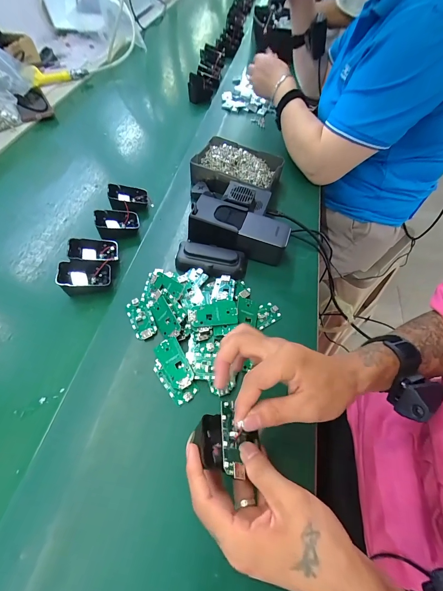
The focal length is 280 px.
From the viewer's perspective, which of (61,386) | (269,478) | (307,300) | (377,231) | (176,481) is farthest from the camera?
(377,231)

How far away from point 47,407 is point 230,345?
0.778ft

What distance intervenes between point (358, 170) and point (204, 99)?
18.72 inches

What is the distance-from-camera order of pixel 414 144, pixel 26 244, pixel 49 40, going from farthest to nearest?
pixel 49 40, pixel 414 144, pixel 26 244

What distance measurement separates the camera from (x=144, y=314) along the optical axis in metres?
0.385

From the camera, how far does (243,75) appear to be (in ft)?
2.737

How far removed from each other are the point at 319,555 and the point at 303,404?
96mm

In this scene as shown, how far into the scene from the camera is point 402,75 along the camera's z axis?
0.432 meters

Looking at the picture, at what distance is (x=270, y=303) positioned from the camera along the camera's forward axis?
41.2 cm

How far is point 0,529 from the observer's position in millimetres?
267

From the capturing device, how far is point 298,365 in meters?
0.240

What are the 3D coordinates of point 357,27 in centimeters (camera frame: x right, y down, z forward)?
(25.1, -49.3, 51.0)

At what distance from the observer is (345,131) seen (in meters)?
0.506

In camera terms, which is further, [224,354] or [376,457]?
[376,457]

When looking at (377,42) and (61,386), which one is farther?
(377,42)

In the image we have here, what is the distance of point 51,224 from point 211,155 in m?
0.328

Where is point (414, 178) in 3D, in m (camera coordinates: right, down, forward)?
(0.409, -0.248, 0.586)

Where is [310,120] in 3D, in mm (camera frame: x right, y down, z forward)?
(178, -350, 554)

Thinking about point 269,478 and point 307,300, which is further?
point 307,300

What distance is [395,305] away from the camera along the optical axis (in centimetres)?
120.7

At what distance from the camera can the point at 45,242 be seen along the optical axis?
0.470 m

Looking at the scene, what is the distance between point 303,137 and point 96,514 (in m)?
0.669

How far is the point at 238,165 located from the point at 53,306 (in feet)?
1.366
